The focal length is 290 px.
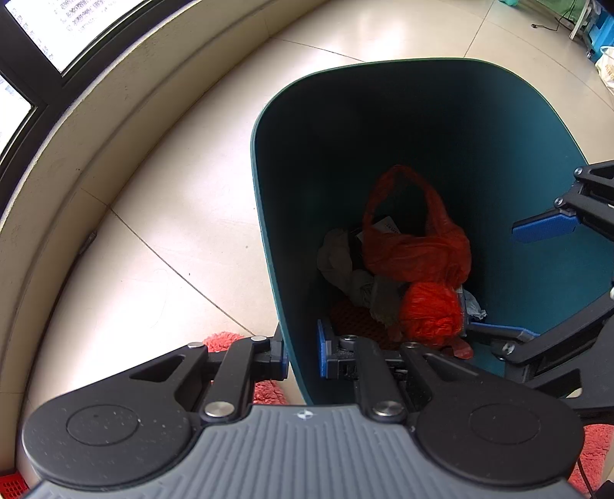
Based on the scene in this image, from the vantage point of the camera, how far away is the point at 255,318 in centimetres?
38.9

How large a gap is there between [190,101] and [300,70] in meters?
0.26

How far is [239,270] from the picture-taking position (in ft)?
1.37

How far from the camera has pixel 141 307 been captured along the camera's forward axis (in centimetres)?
41.1

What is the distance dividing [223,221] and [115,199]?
0.27 metres

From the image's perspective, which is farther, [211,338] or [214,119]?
[214,119]

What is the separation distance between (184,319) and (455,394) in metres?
0.40

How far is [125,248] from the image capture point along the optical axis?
17.75 inches

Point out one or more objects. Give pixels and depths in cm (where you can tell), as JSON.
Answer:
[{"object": "red plastic bag", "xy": [418, 250]}, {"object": "white bag", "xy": [606, 65]}, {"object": "dark teal trash bin", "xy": [291, 161]}, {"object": "dark-framed window", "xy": [34, 57]}, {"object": "cream curved ledge", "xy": [96, 127], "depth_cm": 38.8}, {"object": "crumpled red ball", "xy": [431, 313]}]

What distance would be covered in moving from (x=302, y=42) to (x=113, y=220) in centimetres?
61.8

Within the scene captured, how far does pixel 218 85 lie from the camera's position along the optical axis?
573 mm

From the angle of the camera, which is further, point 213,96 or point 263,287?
point 213,96

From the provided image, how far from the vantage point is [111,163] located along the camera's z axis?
0.46 m

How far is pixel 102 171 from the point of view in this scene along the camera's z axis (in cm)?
44.8

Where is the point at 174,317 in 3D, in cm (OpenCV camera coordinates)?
(-19.3, 8.7, 40.0)

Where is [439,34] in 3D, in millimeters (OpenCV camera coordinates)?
(390, -647, 589)

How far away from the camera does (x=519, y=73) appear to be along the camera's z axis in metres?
0.52

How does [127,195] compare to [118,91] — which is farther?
[127,195]
